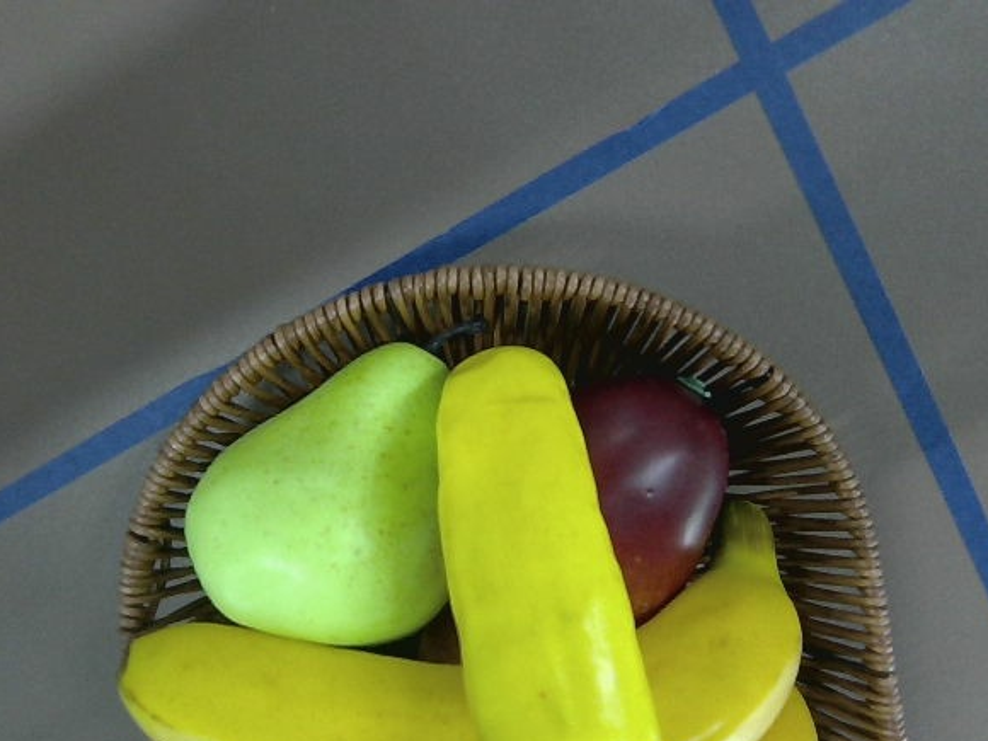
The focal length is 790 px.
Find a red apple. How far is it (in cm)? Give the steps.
Position in the image: (661, 477)
Opposite edges: (640, 378), (691, 580)
Apparent size = sqrt((691 - 640)^2 + (580 - 378)^2) = 208 px
Actual size ≈ 5.4 cm
Distance from the camera = focal length * actual size / apparent size = 790 * 5.4 / 208 = 20.5 cm
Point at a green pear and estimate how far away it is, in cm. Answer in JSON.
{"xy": [322, 513], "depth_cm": 18.3}
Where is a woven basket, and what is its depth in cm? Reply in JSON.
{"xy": [830, 494], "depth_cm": 22.8}
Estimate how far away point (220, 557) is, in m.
0.19
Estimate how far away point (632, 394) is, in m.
0.20
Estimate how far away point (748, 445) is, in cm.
23.0
